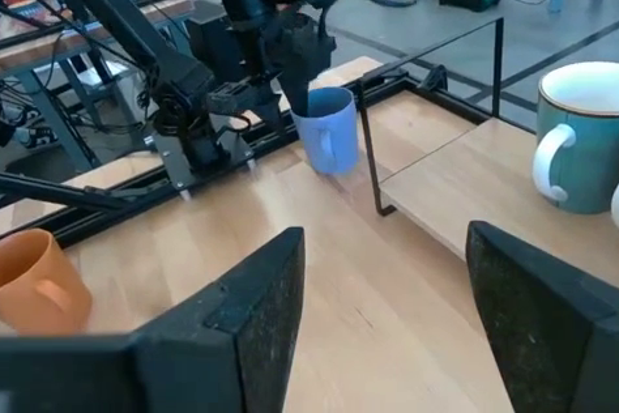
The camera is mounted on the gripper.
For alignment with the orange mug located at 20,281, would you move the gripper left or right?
Left.
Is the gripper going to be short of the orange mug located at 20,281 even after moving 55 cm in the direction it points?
No.
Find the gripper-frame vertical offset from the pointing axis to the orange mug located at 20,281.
17.4 cm down.
